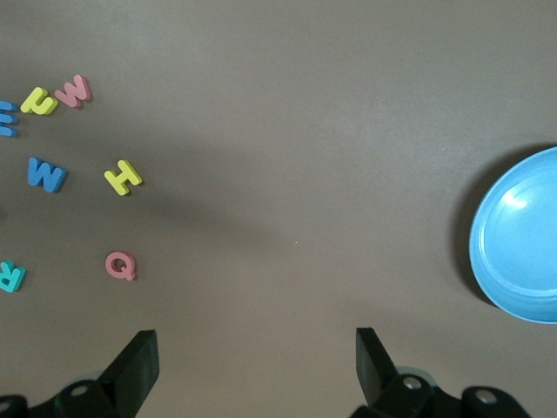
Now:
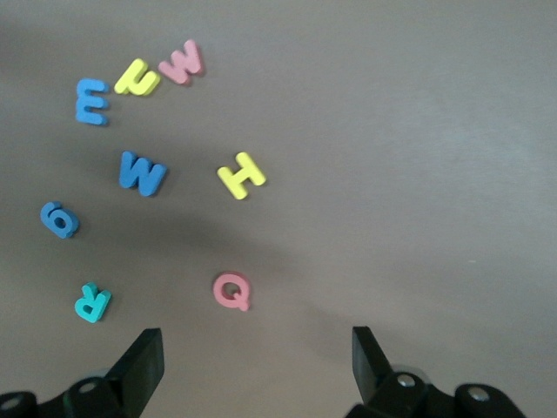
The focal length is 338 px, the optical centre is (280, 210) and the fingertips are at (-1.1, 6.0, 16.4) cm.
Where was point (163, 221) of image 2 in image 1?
[64, 211]
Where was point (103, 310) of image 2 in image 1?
[19, 282]
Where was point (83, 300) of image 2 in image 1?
[1, 274]
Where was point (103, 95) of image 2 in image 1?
[11, 113]
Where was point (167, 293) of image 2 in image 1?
[70, 268]
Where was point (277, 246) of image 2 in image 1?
[153, 231]
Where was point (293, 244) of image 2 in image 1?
[165, 229]
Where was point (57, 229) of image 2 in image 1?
out of view
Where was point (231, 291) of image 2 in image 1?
[120, 265]
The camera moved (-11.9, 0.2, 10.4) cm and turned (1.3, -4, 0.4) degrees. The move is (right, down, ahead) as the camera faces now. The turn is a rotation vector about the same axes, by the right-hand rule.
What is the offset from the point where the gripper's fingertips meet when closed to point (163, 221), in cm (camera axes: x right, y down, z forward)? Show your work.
In image 1: (64, 211)
Lens distortion: small
Without the rotation = (64, 211) rotated by (-1.3, 4, -0.4) degrees = (96, 220)
Parallax in x = 96 - 163 = -67 px
Pixels from centre = 96 - 280 = -184 px
Depth = (focal length × move right - pixels from centre × move ahead) / parallax = (338 × (-11.9) - (-184) × 10.4) / (-67) = (-4022.2 - (-1913.6)) / (-67) = -2108.6 / (-67) = 31.5 cm
Right of the camera = (x - centre x) × depth / focal length = (163 - 280) × 31.5 / 338 = -10.9 cm
Down from the camera = (y - centre y) × depth / focal length = (221 - 210) × 31.5 / 338 = 1.0 cm
From the fingertips = (right, down, depth) - fingertips = (-10.9, 1.0, 31.5) - (-1.1, 6.0, 16.4) = (-9.8, -5.0, 15.1) cm
Would the fingertips close on that exact spot? no
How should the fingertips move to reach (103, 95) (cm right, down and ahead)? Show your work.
In image 1: (11, 113)
Lens distortion: small
Without the rotation = (11, 113) rotated by (-1.3, 4, -0.4) degrees = (48, 128)
Parallax in x = 48 - 103 = -55 px
Pixels from centre = 48 - 280 = -232 px
Depth = (focal length × move right - pixels from centre × move ahead) / parallax = (338 × (-11.9) - (-232) × 10.4) / (-55) = (-4022.2 - (-2412.8)) / (-55) = -1609.4 / (-55) = 29.3 cm
Right of the camera ≈ -15.5 cm
Down from the camera ≈ -10.1 cm
From the fingertips = (right, down, depth) - fingertips = (-15.5, -10.1, 29.3) - (-1.1, 6.0, 16.4) = (-14.4, -16.1, 12.9) cm
Would the fingertips close on that exact spot? no
